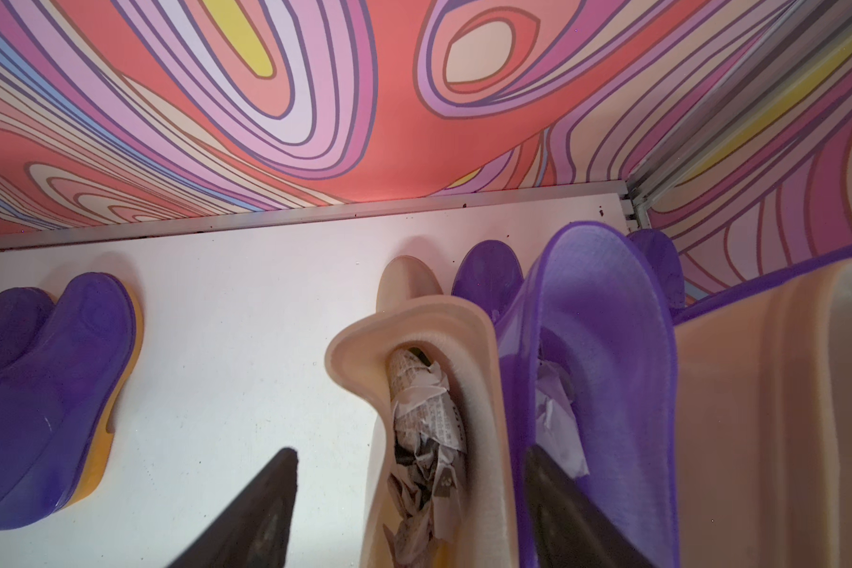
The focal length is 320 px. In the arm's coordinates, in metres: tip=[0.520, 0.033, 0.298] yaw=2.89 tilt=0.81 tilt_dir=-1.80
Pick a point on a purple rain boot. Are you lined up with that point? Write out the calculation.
Purple rain boot: at (43, 400)
Where the gripper would land if lowered straight down: (416, 437)
Error right in the image ≈ -0.363 m
Error up in the image ≈ 0.014 m
Image right, in the arm's axes = (cos(yaw), sin(yaw)) = (cos(2.89), sin(2.89)) = (-0.969, 0.249)
Image up, in the arm's axes = (-sin(yaw), cos(yaw)) = (-0.249, -0.969)
Move = error right * image right + error up * image up = -0.363 * (-0.969, 0.249) + 0.014 * (-0.249, -0.969) = (0.348, -0.104) m
Goal = tip + move = (0.520, 0.033) + (0.348, -0.104) = (0.868, -0.071) m
Length of the move = sqrt(0.348^2 + (-0.104)^2) = 0.363 m
Lined up (within 0.02 m)? 0.363 >= 0.02, so no
